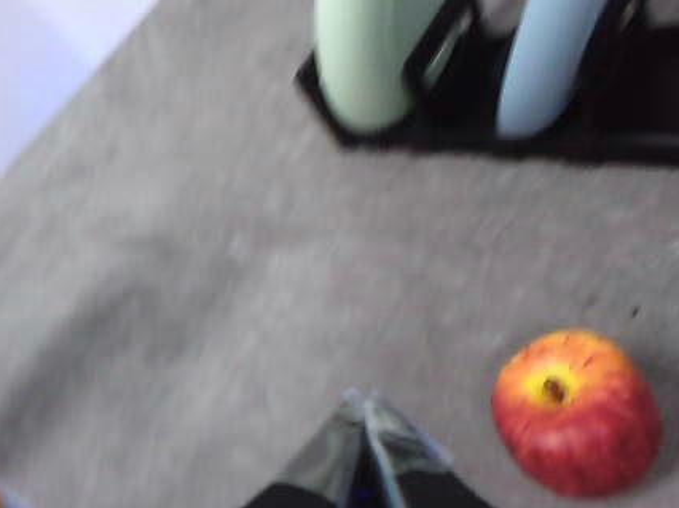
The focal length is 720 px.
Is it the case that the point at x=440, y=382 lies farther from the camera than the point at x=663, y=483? yes
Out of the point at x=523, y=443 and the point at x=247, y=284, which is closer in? the point at x=523, y=443
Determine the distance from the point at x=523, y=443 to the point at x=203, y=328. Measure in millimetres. approx. 302 mm
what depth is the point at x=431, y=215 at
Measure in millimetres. approx. 505 mm
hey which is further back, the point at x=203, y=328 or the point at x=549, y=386 the point at x=203, y=328
